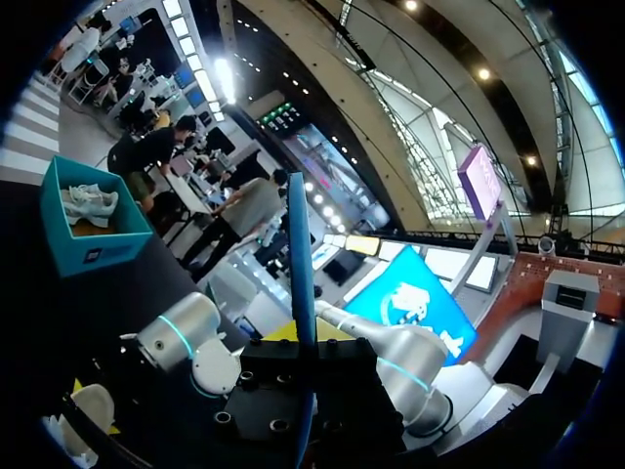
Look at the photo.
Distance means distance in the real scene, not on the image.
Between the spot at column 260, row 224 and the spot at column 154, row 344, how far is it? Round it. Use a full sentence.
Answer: As the crow flies, the spot at column 154, row 344 to the spot at column 260, row 224 is 7 ft.
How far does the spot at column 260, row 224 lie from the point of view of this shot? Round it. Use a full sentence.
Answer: From the look of it, the spot at column 260, row 224 is 8 ft from the camera.
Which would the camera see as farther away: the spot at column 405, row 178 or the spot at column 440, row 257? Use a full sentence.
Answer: Comparing the spot at column 440, row 257 and the spot at column 405, row 178, the more distant object is the spot at column 405, row 178.
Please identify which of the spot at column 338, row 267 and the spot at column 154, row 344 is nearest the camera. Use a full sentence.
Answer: When the spot at column 338, row 267 and the spot at column 154, row 344 are compared by distance to the camera, the closer is the spot at column 154, row 344.
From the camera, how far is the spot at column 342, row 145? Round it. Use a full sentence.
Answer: The camera sees the spot at column 342, row 145 at a depth of 19 ft.
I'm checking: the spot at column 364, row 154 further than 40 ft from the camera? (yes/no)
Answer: No.
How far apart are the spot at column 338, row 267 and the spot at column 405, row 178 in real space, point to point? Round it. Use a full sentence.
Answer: The segment joining the spot at column 338, row 267 and the spot at column 405, row 178 has a length of 11 ft.
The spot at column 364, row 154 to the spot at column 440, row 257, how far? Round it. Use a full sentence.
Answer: Going straight from the spot at column 364, row 154 to the spot at column 440, row 257 covers 14 ft.
